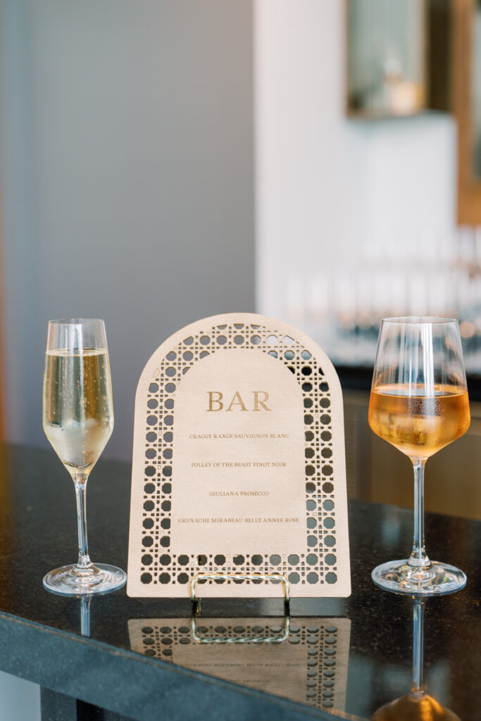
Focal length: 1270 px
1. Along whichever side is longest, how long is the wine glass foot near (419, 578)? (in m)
Roughly 0.080 metres at its longest.
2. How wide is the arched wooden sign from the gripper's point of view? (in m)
Approximately 0.171 metres.
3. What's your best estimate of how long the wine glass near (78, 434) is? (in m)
I make the wine glass near (78, 434) about 0.225 metres.
